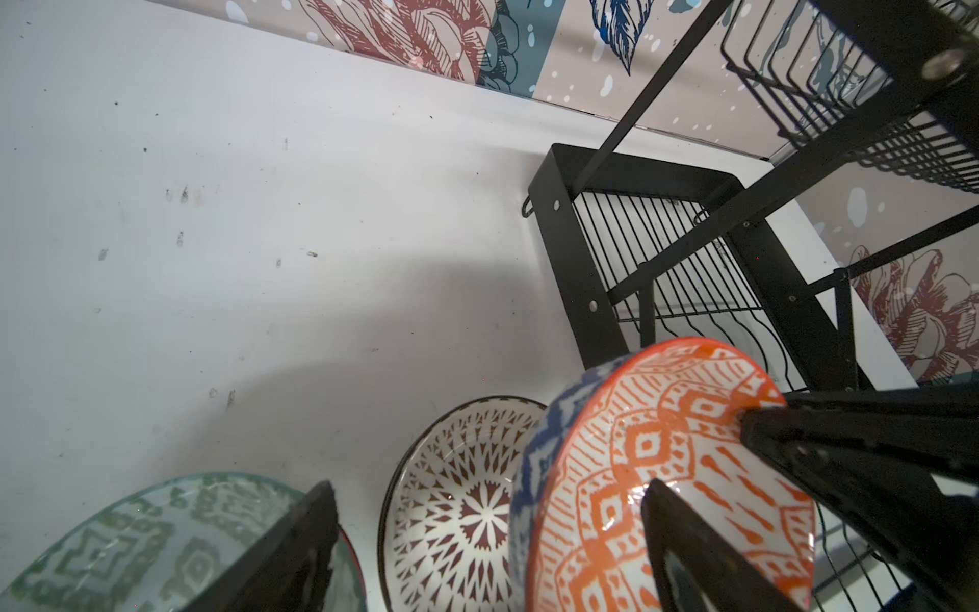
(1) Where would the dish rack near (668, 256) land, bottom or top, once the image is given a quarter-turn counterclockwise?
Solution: Top
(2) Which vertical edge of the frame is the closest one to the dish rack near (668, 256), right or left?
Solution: Right
